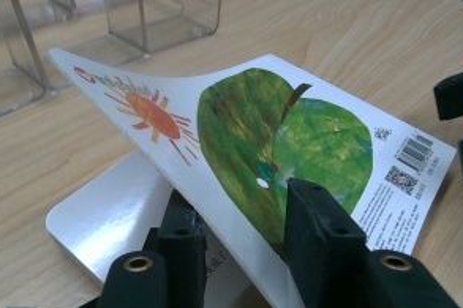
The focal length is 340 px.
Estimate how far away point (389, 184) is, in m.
0.185
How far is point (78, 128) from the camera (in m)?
0.212
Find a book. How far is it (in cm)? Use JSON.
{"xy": [250, 125], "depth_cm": 17.0}
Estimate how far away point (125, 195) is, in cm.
16.4
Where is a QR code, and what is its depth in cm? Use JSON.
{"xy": [399, 177], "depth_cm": 18.9}
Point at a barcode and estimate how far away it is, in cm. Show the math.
Location: (414, 154)
Opposite edges: (403, 145), (427, 157)
Span in pixels = √((427 - 403)² + (157 - 145)²) = 27 px
True span ≈ 1.5 cm
Distance from the camera = focal length · true span / span in pixels = 340 · 1.5 / 27 = 18.9 cm
